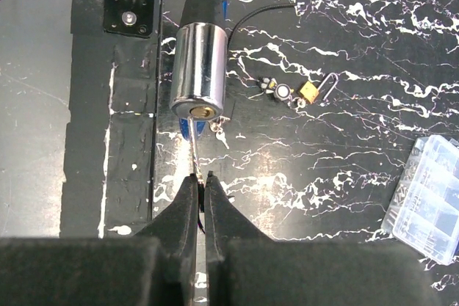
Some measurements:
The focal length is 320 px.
(1) I'm curious how wide the chrome cylinder is. Give it in meters.
Solution: roughly 0.023 m
(2) What length does the chrome cylinder have? Give it in meters.
Solution: roughly 0.044 m
